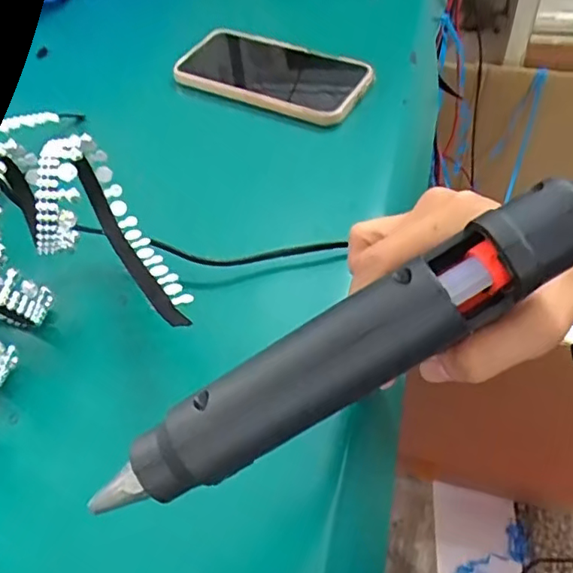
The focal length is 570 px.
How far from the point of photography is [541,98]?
2.330 feet

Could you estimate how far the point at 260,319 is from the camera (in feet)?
1.123

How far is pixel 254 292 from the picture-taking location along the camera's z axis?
1.143 feet

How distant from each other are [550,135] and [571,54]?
8.29 inches

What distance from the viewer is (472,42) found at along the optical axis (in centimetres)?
72.0

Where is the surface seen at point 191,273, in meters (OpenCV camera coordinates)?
(-0.058, -0.008, 0.345)

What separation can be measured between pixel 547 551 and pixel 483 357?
2.597ft

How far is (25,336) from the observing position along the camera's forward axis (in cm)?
33.4

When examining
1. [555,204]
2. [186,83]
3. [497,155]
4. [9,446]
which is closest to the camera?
[555,204]

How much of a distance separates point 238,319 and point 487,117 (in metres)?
0.618

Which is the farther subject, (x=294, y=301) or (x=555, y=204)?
(x=294, y=301)

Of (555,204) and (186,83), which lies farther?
(186,83)

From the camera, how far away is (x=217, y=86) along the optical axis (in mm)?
456

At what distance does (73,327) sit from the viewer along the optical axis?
0.342 meters

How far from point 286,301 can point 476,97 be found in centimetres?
55.8

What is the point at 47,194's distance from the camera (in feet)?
0.952

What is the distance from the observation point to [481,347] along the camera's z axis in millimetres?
210

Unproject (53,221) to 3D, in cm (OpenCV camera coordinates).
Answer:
(-12.0, -3.4, 29.4)

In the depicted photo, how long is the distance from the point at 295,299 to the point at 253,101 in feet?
0.599

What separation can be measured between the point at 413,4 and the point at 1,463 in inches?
19.01

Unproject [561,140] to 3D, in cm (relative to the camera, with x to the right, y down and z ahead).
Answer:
(39.4, -21.0, 81.6)

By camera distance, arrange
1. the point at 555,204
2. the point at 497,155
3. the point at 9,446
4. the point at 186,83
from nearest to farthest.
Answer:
1. the point at 555,204
2. the point at 9,446
3. the point at 186,83
4. the point at 497,155
